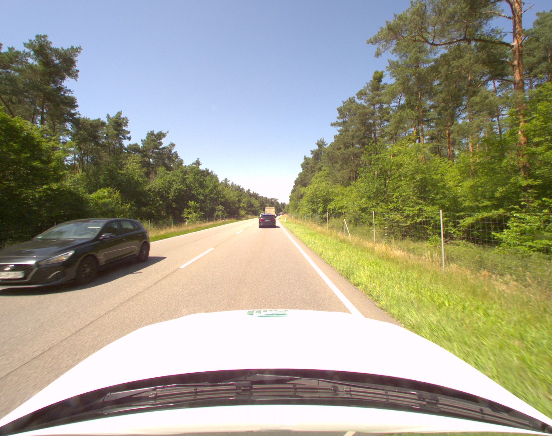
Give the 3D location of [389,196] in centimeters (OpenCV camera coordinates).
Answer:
(862, -165, 2018)

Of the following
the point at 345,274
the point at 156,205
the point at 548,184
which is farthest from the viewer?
the point at 156,205

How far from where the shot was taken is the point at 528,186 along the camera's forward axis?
1295 cm

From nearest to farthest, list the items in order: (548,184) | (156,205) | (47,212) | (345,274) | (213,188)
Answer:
(345,274) < (548,184) < (47,212) < (156,205) < (213,188)

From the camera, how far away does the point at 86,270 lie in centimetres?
621

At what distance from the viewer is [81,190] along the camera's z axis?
18593mm

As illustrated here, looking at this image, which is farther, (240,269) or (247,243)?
(247,243)

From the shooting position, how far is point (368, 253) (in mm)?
9525

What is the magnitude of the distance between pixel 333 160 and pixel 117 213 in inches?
1413

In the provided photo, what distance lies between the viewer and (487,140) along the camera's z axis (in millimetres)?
14925

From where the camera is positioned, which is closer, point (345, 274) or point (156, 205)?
point (345, 274)

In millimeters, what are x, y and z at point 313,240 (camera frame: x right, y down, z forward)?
(1806, 1117, 12856)

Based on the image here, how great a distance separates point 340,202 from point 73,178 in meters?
29.2

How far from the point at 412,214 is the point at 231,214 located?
5928 cm

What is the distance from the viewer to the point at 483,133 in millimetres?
10837

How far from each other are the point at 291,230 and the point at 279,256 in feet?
43.0

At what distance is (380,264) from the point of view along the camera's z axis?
23.7 ft

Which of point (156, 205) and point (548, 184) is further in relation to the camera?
point (156, 205)

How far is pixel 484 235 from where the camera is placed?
44.2ft

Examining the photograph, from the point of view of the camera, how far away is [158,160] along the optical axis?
49006mm

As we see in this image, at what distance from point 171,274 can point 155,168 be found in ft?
174

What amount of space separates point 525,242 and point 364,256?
20.6ft

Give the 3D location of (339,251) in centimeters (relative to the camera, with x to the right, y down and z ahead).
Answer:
(243, 128, 1011)
